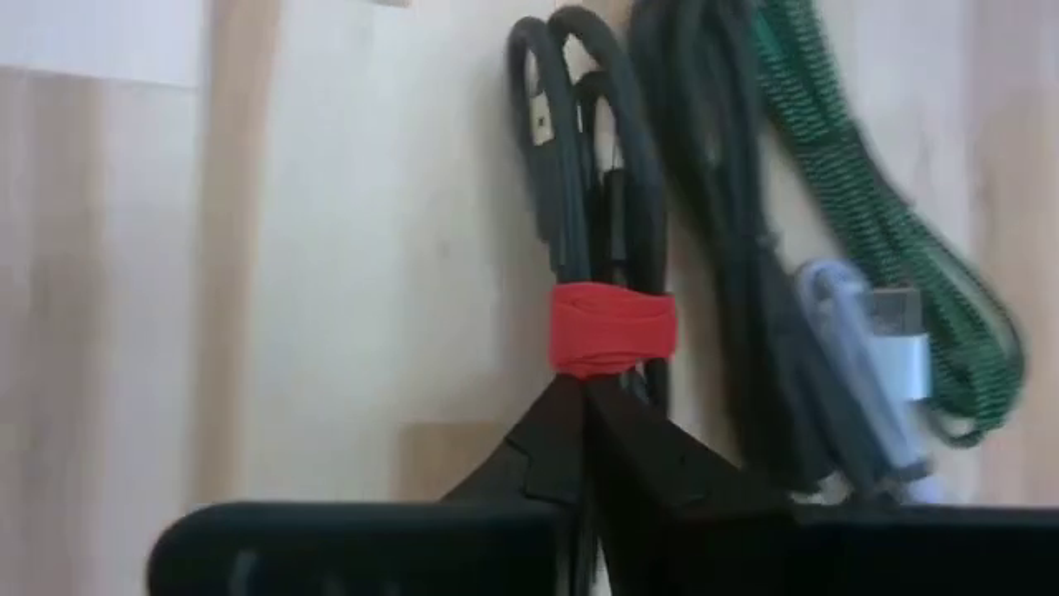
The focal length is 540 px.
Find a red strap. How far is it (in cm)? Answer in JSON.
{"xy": [613, 322], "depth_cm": 10.4}
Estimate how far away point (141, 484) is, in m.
0.11
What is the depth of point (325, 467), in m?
0.12
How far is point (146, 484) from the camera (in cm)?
10.9
